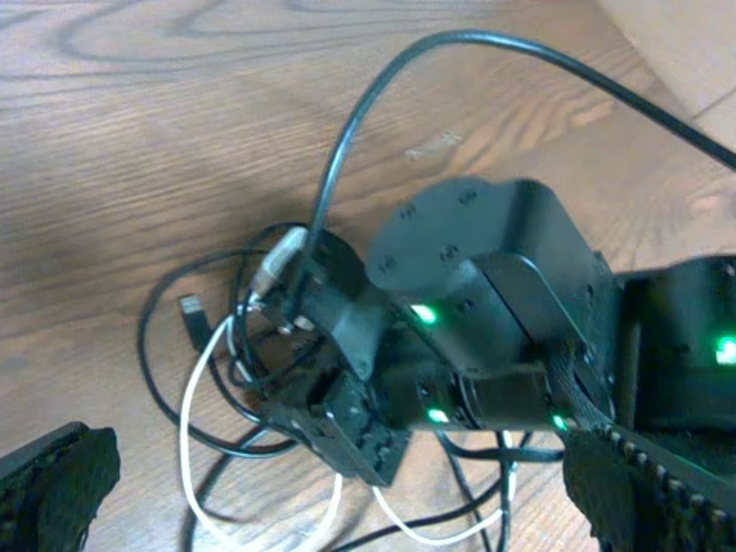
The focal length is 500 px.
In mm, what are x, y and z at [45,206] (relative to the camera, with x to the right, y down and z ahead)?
(-231, -50, 344)

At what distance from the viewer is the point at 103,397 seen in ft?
1.02

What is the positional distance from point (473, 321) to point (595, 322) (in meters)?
0.05

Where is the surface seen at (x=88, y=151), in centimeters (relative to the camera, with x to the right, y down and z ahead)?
(-21.6, -9.7, 37.3)

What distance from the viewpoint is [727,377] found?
0.525 feet

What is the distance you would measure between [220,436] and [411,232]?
224mm

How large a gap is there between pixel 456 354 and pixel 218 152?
1.028ft

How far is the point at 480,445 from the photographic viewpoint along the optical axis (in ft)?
1.33

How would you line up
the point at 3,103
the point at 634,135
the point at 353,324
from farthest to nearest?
1. the point at 634,135
2. the point at 3,103
3. the point at 353,324

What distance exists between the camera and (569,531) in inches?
16.04

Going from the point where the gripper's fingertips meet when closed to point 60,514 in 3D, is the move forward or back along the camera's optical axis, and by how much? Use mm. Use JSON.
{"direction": "back", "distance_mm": 20}

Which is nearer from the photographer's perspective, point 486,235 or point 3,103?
point 486,235

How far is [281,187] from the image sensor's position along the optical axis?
431 mm

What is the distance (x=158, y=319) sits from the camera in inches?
13.55

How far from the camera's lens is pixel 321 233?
0.876 ft

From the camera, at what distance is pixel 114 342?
32.6 cm

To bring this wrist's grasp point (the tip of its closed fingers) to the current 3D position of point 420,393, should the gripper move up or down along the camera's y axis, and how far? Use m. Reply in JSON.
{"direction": "down", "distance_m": 0.022}

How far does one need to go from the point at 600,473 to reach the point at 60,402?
0.32m

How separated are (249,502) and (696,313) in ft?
0.90

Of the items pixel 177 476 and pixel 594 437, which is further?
pixel 177 476

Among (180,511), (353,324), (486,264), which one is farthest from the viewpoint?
(180,511)

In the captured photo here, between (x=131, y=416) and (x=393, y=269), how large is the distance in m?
0.23

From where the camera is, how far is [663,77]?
80.3 centimetres

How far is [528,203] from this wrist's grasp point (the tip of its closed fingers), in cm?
10.4

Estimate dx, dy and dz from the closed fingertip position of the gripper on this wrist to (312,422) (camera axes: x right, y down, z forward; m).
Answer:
(-0.023, 0.040, 0.155)

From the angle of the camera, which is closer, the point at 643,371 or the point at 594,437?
the point at 594,437

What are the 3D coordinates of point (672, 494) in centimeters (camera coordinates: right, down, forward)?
(4.2, 3.1, 7.1)
